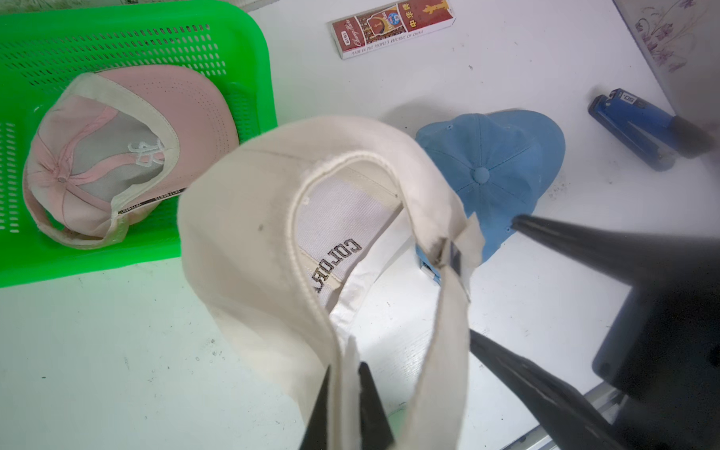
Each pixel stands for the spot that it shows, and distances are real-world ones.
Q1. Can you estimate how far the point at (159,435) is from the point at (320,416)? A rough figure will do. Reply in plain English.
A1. Close to 414 mm.

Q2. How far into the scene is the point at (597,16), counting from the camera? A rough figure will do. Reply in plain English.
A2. Maybe 472 mm.

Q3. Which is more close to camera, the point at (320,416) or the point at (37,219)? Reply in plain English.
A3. The point at (320,416) is nearer.

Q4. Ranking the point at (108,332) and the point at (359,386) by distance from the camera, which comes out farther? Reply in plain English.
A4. The point at (108,332).

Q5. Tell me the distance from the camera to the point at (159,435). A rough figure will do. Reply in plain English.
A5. 331 mm, roughly.

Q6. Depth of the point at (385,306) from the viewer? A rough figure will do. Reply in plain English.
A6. It's about 380 mm away.

